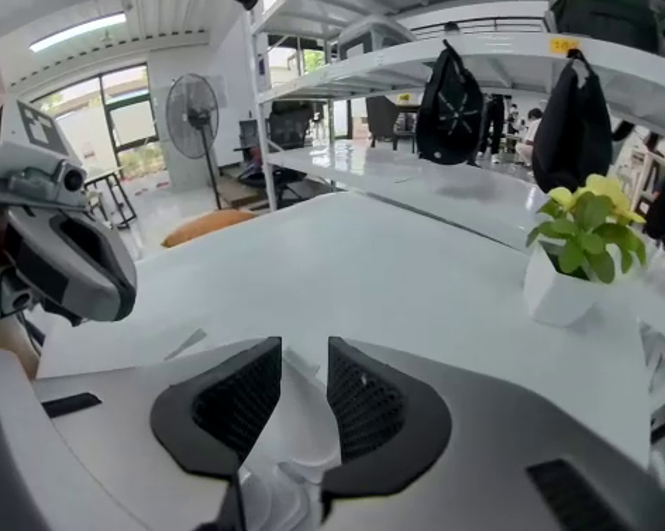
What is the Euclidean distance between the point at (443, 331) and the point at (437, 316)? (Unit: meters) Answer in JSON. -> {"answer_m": 0.020}
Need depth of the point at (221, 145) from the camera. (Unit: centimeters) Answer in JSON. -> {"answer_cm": 313.4}
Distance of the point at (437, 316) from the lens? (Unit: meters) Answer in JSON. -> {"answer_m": 0.215}
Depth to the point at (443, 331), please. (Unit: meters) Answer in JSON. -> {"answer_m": 0.200}
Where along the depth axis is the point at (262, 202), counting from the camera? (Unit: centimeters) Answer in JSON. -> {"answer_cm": 212.6}
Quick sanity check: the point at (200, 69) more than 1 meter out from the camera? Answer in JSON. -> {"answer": true}
